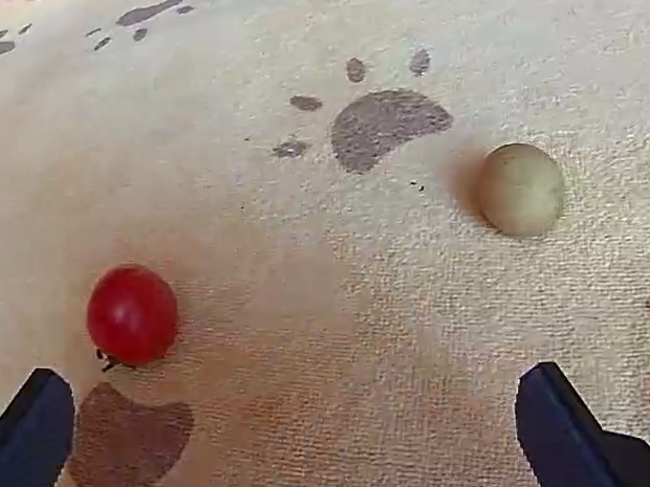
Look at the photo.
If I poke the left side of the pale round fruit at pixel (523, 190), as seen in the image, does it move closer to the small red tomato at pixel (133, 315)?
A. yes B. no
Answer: B. no
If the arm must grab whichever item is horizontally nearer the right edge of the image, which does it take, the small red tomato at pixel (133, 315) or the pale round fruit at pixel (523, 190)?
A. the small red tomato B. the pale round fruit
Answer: B. the pale round fruit
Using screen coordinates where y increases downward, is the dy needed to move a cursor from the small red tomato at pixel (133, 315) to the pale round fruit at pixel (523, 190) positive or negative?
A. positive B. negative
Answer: B. negative
